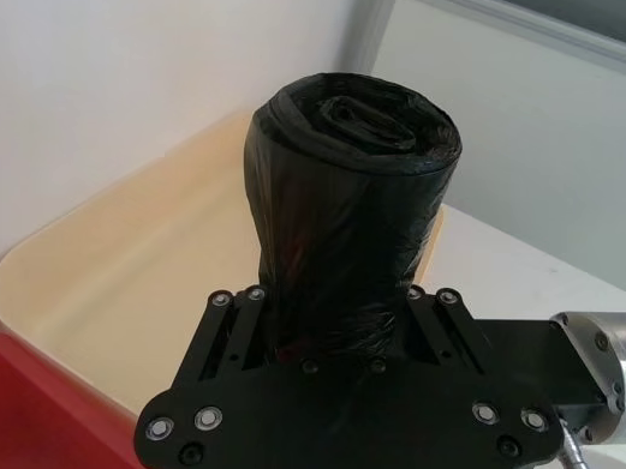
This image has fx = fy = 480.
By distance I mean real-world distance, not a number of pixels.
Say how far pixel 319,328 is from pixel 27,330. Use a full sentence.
From pixel 319,328 to pixel 27,330 it is 31.5 centimetres.
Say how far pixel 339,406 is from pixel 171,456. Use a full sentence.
From pixel 339,406 to pixel 171,456 it is 3.5 centimetres.
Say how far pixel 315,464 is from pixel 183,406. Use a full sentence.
From pixel 315,464 to pixel 183,406 it is 3.1 centimetres.
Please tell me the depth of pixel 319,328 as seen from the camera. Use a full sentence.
From the viewpoint of this photo, pixel 319,328 is 13.3 centimetres away.
